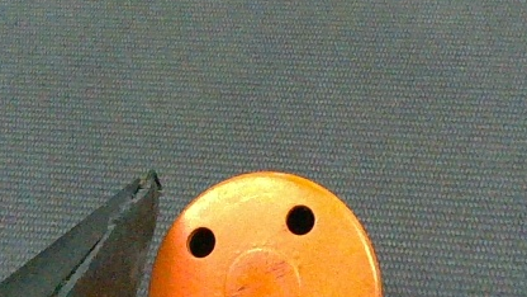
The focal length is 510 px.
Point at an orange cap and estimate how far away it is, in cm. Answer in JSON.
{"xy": [266, 277], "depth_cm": 9.3}
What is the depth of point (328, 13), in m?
0.22
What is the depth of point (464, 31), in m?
0.21
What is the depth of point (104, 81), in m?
0.21
